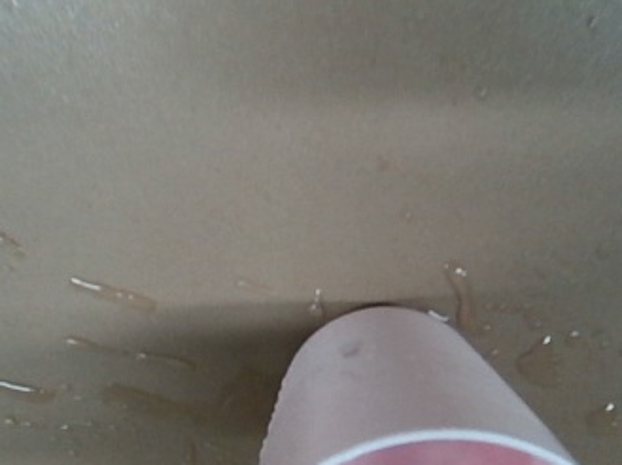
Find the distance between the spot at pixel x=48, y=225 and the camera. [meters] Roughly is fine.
0.20 meters

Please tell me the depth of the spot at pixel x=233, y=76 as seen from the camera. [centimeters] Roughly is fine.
19 centimeters

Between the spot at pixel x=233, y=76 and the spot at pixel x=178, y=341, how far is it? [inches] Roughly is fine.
3 inches

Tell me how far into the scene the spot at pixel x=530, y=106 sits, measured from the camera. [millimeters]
191 millimeters

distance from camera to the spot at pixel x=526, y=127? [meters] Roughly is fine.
0.19 meters

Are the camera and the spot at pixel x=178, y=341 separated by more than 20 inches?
nope

